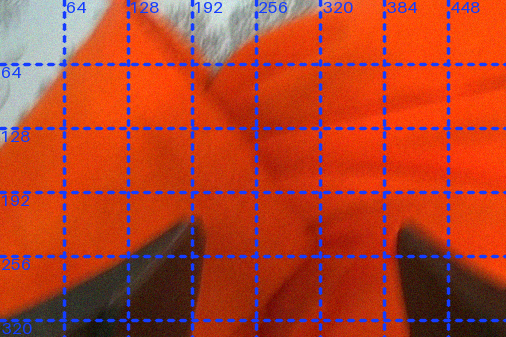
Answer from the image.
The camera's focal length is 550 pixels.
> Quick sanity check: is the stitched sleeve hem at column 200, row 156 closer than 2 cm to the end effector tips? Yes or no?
no
